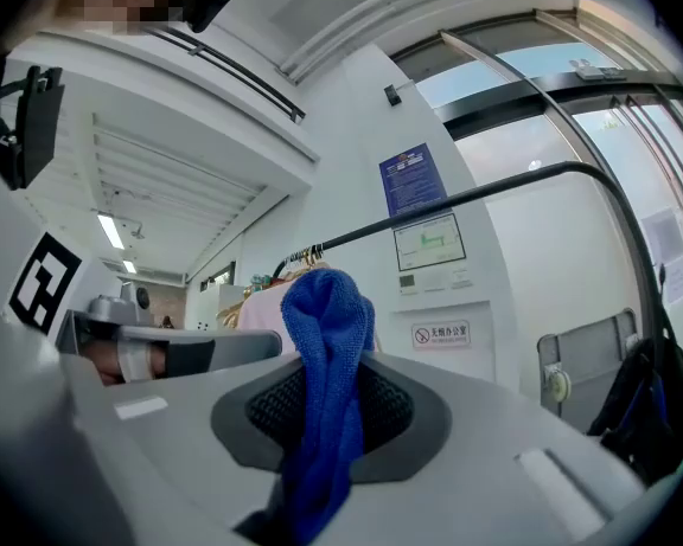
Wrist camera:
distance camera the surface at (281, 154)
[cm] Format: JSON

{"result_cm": 114.4}

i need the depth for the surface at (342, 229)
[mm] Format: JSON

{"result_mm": 1081}

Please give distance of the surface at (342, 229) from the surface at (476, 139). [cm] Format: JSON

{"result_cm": 119.9}

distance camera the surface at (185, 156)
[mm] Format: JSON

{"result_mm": 1049}

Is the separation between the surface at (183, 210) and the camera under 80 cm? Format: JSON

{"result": false}

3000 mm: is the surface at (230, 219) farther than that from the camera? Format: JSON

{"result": false}

